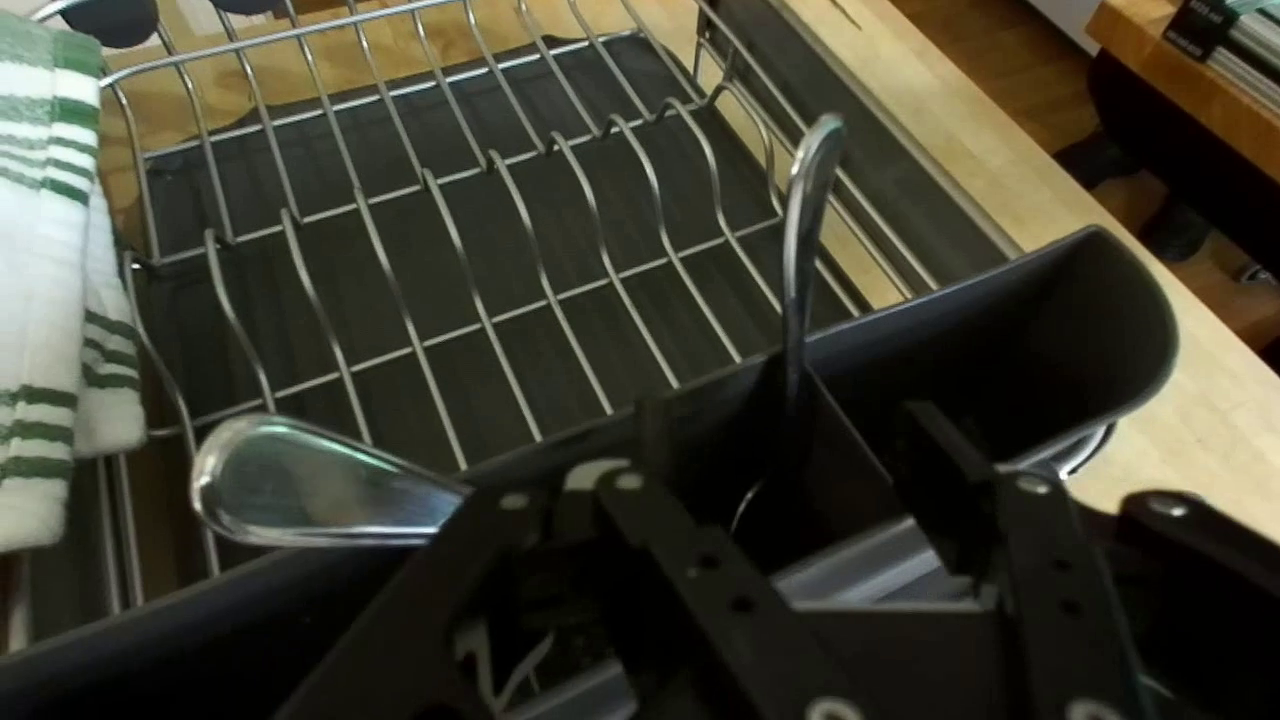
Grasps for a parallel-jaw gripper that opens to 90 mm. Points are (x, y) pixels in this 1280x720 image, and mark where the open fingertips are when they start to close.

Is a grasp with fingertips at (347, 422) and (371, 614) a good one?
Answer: Yes

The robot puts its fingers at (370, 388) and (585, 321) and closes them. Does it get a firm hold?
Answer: No

